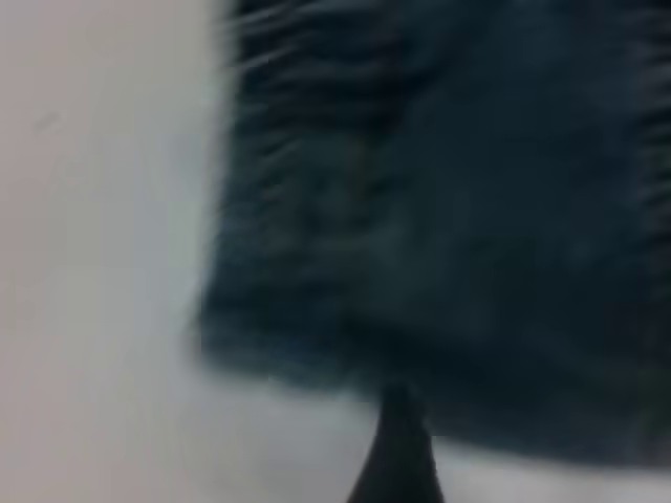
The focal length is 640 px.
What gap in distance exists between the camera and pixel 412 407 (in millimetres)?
115

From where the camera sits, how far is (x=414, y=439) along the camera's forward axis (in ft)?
0.34

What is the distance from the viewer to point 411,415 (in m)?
0.11

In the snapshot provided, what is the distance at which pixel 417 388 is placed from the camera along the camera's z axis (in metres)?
0.23

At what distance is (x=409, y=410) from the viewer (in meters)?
0.11

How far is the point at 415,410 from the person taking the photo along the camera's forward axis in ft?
0.38

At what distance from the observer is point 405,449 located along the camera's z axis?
0.10m
